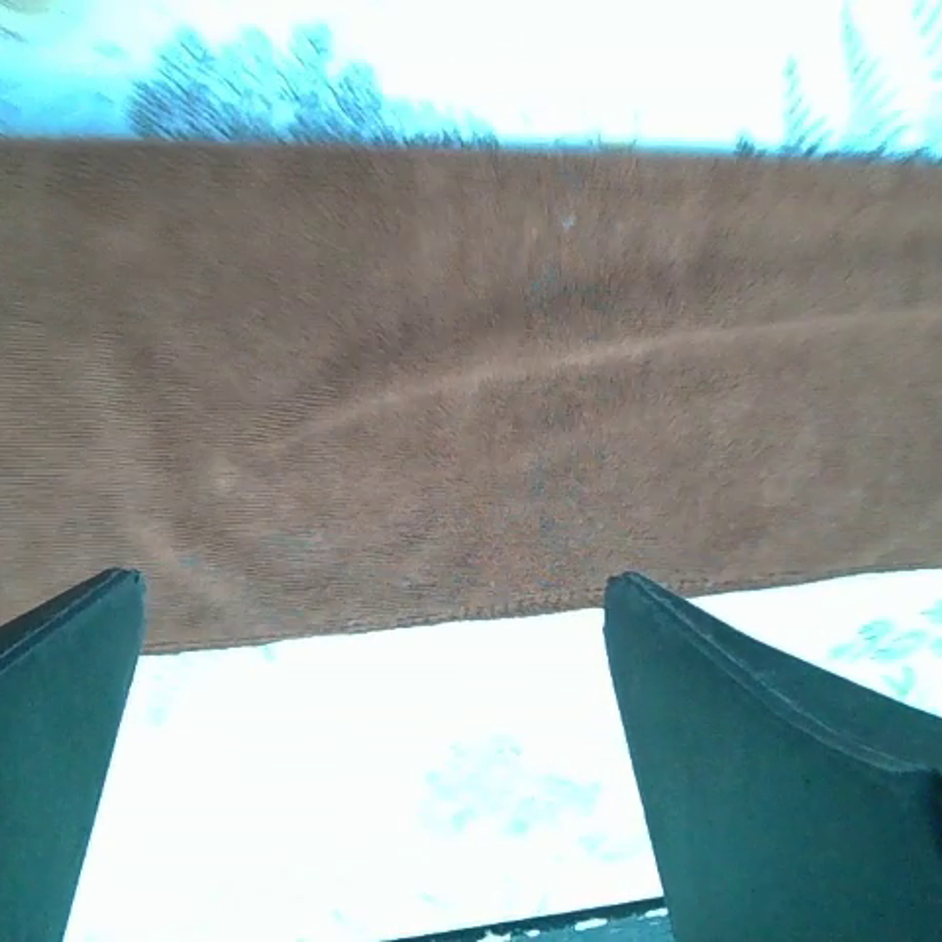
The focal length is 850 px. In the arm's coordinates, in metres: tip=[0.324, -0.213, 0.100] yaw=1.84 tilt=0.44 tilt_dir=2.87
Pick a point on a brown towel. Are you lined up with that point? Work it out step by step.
Brown towel: at (397, 387)
Spot straight below the gripper: (297, 390)
Gap right in the image ≈ 0.028 m
Gap up in the image ≈ -0.003 m
Image right, in the arm's axes = (cos(yaw), sin(yaw)) = (cos(1.84), sin(1.84)) = (-0.266, 0.964)
Image up, in the arm's axes = (-sin(yaw), cos(yaw)) = (-0.964, -0.266)
Move = gap right × image right + gap up × image up = 0.028 × (-0.266, 0.964) + (-0.003) × (-0.964, -0.266) = (-0.005, 0.028) m
New position = tip + move = (0.324, -0.213) + (-0.005, 0.028) = (0.319, -0.185) m
Length of the move = √((-0.005)² + 0.028²) = 0.028 m
Lined up (within 0.02 m)? 0.028 ≥ 0.02, so no
